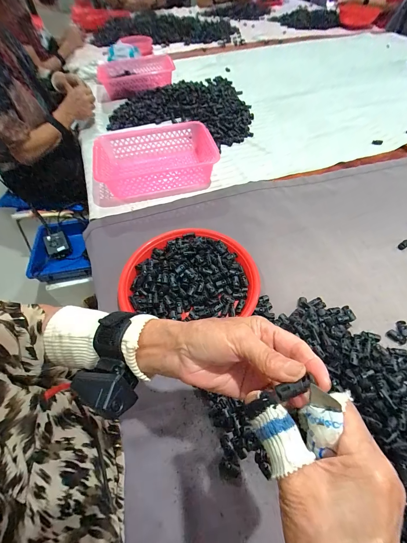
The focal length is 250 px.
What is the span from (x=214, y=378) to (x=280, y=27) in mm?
2208

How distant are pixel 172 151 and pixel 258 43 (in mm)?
1341

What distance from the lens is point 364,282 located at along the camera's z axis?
19.42 inches

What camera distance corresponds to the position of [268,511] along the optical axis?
0.306 metres

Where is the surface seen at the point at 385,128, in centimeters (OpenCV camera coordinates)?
(58.8, -46.2, 80.0)

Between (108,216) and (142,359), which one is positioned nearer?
(142,359)

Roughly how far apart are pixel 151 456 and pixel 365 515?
0.288 m

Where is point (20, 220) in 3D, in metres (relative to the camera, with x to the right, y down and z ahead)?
(-0.733, -0.206, 0.995)

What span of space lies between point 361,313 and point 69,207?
1049 millimetres

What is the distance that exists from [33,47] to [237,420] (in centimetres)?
199.3

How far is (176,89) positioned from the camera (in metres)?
0.939

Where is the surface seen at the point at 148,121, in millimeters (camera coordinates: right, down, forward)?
(-196, -537, 889)

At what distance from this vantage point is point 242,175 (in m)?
0.681

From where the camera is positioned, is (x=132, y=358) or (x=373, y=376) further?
(x=373, y=376)

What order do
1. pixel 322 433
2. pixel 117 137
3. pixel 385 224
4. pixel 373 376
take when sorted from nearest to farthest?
pixel 322 433
pixel 373 376
pixel 385 224
pixel 117 137

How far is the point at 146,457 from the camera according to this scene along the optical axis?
13.14 inches

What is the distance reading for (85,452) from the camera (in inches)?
12.03

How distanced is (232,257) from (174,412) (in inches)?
11.54

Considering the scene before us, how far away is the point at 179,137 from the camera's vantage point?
73.8 cm

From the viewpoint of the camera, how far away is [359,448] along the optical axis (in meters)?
0.145

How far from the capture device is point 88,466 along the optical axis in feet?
0.972

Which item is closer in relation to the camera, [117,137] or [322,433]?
[322,433]

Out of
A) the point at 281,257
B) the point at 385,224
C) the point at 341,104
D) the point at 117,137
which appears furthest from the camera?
the point at 341,104
